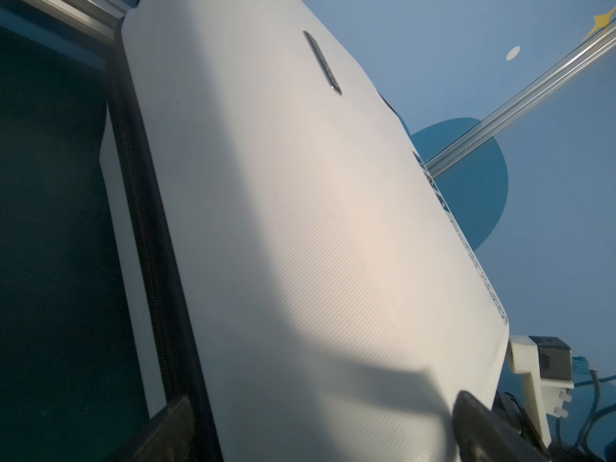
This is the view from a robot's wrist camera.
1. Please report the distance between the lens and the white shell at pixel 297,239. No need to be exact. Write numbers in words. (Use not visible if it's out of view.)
nine centimetres
